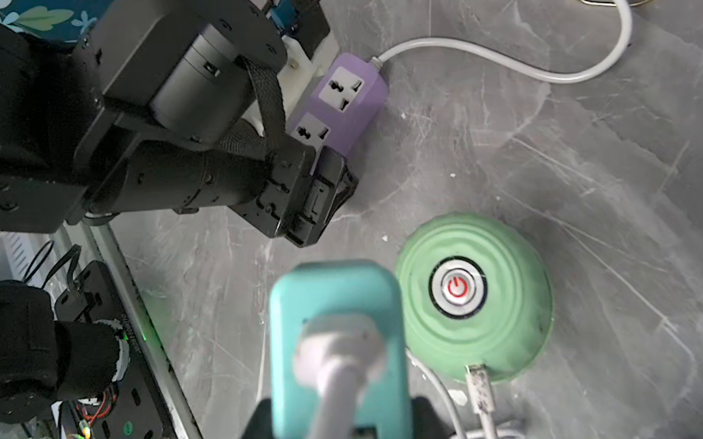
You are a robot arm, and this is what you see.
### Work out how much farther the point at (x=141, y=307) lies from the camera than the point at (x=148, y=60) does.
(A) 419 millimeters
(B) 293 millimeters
(B)

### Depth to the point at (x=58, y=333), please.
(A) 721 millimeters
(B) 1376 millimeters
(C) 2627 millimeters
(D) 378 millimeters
(D)

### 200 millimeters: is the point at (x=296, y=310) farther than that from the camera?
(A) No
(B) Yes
(A)

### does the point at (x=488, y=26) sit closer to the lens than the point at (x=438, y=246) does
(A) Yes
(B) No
(B)

